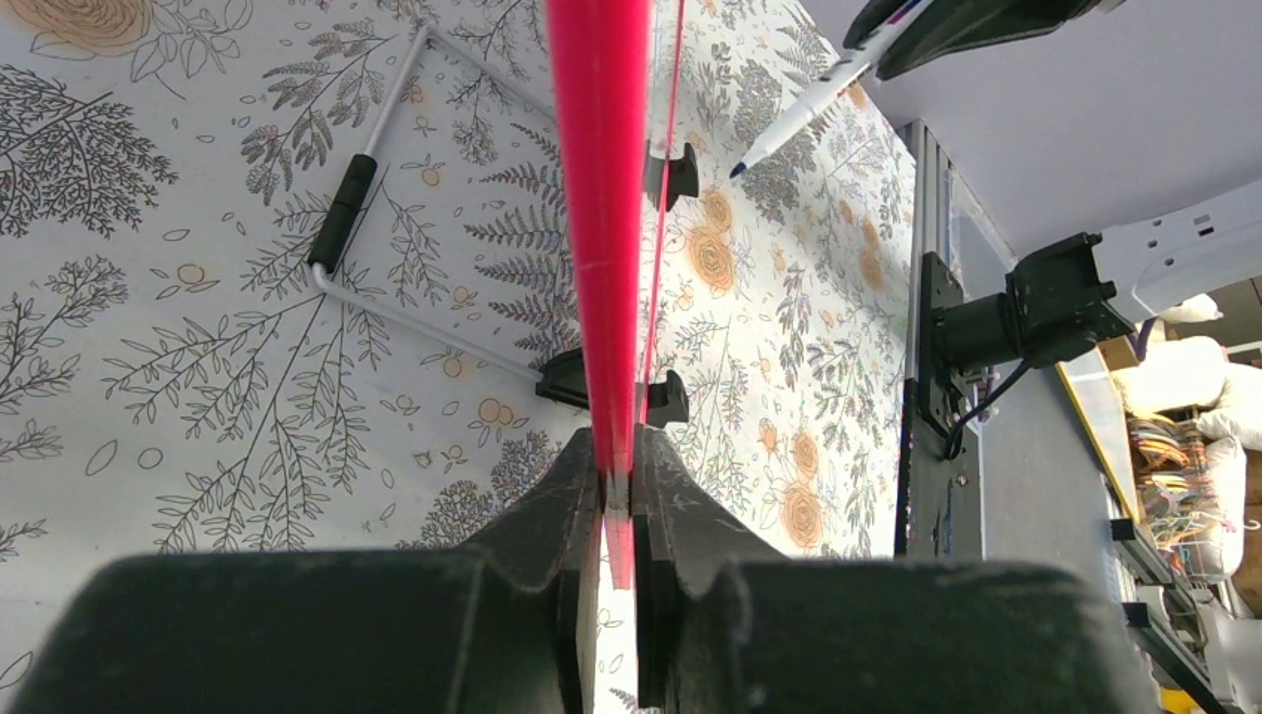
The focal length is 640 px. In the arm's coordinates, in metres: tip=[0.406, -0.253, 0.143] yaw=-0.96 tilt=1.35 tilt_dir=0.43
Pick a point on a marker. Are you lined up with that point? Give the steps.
Marker: pixel (860, 58)
Where the gripper would land if it went straight down: (411, 518)
Error right in the picture ≈ 0.069 m
Error up in the picture ≈ 0.141 m
Picture right, in the arm's axes = (cos(yaw), sin(yaw)) = (cos(-0.96), sin(-0.96)) = (0.574, -0.819)
Picture up, in the arm's axes = (-sin(yaw), cos(yaw)) = (0.819, 0.574)
Move = error right * picture right + error up * picture up = 0.069 * (0.574, -0.819) + 0.141 * (0.819, 0.574) = (0.155, 0.024) m
Goal = tip + move = (0.406, -0.253) + (0.155, 0.024) = (0.561, -0.229) m
Length of the move = sqrt(0.155^2 + 0.024^2) = 0.157 m
Lined up (within 0.02 m)? 0.157 >= 0.02, so no
